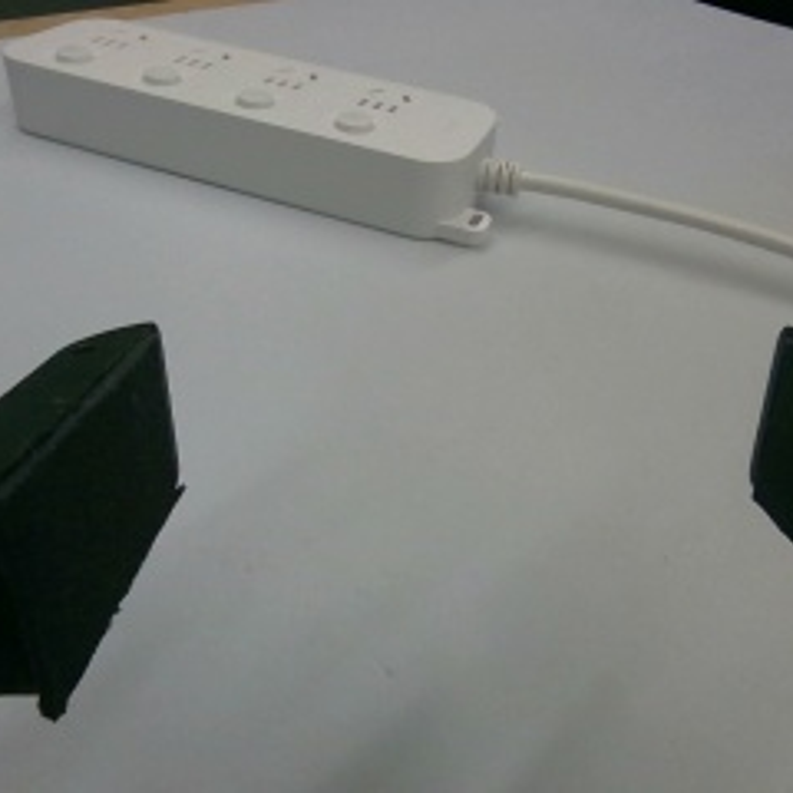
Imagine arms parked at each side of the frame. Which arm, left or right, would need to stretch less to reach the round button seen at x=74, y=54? left
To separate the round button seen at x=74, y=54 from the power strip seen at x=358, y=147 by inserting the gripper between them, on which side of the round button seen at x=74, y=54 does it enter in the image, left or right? right
